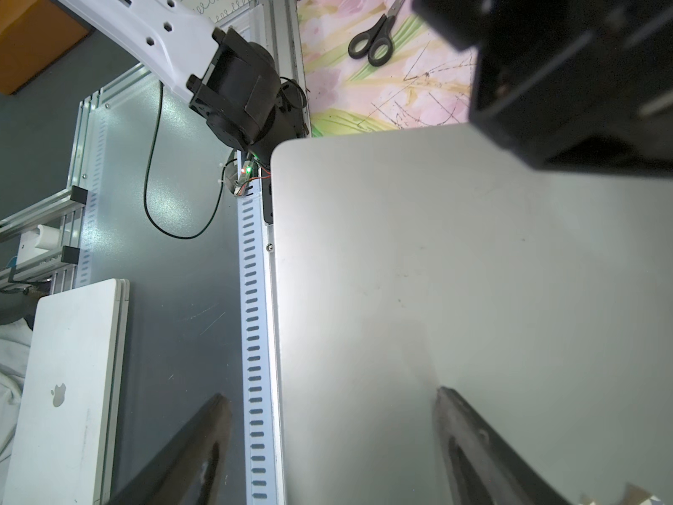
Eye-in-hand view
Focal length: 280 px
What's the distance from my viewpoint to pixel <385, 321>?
10.7 cm

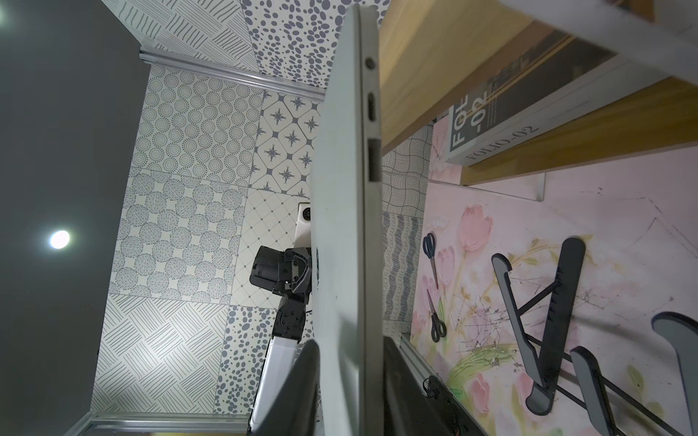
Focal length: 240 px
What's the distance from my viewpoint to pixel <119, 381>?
71.7 cm

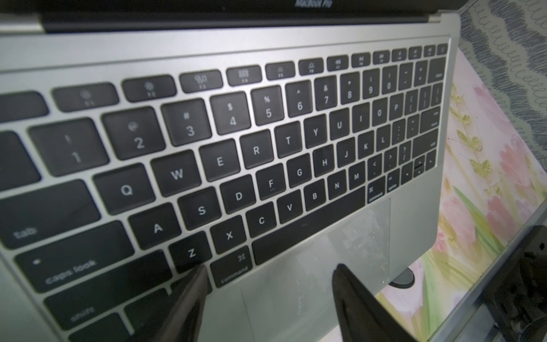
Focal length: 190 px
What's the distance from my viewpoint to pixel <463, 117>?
33.8 cm

